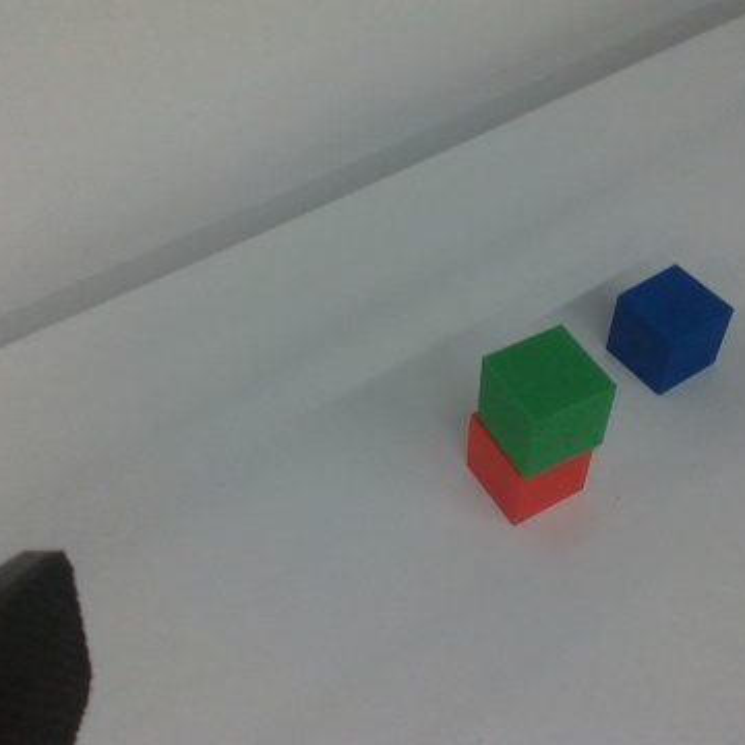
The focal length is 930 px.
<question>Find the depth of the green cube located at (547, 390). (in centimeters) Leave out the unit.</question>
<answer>45.9</answer>
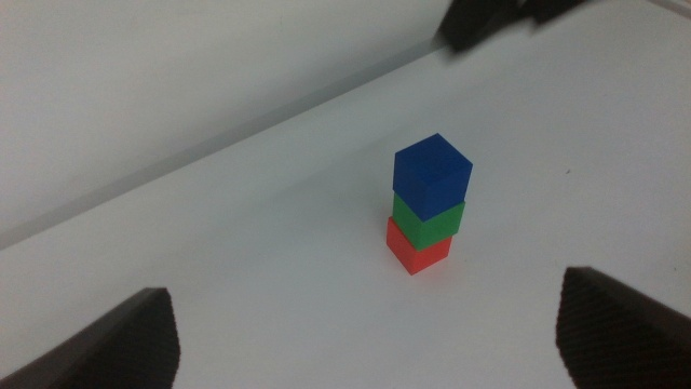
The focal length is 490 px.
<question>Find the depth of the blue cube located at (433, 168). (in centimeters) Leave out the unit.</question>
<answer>42.1</answer>
